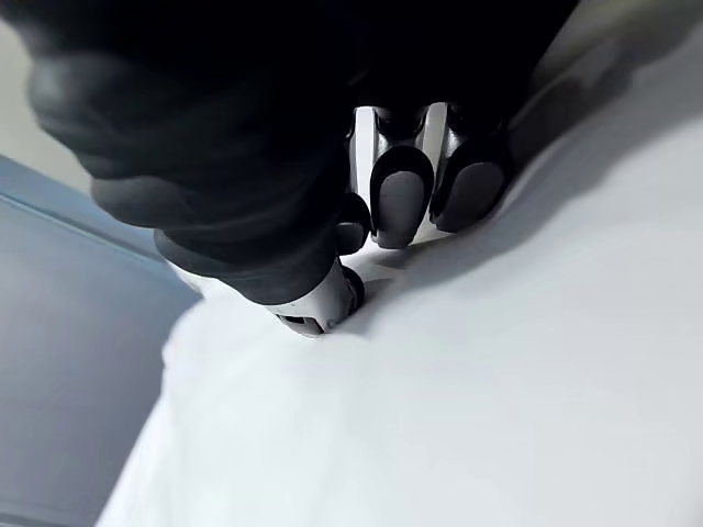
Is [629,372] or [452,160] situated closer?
[629,372]

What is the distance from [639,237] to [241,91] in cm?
9.7

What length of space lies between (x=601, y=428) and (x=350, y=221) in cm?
8.8

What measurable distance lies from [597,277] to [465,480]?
0.065m

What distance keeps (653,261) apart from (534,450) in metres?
0.054

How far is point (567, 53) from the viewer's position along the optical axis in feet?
0.423

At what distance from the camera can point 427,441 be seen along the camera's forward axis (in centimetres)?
10.4

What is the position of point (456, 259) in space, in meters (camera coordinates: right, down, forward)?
(0.042, -0.006, 0.124)

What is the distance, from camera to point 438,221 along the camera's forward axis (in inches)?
4.86

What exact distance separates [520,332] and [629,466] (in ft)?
0.124

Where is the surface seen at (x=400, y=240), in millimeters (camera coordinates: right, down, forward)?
(24, -15, 137)

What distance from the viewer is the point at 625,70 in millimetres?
107

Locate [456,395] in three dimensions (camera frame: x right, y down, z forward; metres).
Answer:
(0.035, 0.037, 0.103)

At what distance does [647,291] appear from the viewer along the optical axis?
0.254ft

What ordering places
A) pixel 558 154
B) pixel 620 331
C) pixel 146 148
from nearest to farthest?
1. pixel 146 148
2. pixel 620 331
3. pixel 558 154

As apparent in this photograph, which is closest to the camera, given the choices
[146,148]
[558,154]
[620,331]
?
[146,148]

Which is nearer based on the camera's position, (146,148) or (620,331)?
(146,148)

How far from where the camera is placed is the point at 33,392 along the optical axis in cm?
89.0

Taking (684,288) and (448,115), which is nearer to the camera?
(684,288)

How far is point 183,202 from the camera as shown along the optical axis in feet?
0.232

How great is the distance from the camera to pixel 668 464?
0.063m

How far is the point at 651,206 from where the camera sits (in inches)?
3.29

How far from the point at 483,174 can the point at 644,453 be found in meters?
0.078
